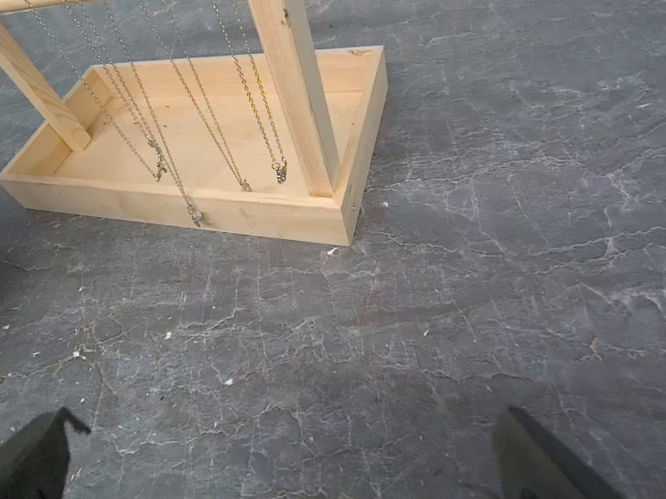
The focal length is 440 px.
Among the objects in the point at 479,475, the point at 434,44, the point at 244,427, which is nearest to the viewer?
the point at 479,475

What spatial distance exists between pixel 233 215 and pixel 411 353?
5.35 inches

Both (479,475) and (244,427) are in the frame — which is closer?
(479,475)

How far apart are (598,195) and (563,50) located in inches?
5.49

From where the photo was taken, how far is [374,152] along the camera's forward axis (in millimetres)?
326

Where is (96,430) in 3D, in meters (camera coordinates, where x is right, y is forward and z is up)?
(-0.136, 0.246, -0.096)

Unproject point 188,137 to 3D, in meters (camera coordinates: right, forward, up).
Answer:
(-0.132, 0.376, 0.095)

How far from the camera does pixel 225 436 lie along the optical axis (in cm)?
23.5

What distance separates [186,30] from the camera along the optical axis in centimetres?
49.2

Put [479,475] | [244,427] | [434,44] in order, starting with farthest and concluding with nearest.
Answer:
[434,44] > [244,427] > [479,475]

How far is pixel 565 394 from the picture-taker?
22.3cm

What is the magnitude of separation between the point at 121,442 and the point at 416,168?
243 millimetres

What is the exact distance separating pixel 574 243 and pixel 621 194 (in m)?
0.044

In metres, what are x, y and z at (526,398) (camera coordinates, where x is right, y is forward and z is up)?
(0.088, 0.225, -0.063)

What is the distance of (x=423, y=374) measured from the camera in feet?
0.777

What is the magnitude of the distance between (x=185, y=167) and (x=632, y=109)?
326 mm

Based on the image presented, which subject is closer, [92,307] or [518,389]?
[518,389]

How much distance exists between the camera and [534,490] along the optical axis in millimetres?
93

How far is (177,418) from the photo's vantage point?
0.243m

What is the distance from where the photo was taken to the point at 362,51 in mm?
336

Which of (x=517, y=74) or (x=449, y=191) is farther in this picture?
(x=517, y=74)

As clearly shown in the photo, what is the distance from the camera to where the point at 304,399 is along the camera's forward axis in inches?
9.41

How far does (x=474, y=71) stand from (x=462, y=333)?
21.2 centimetres
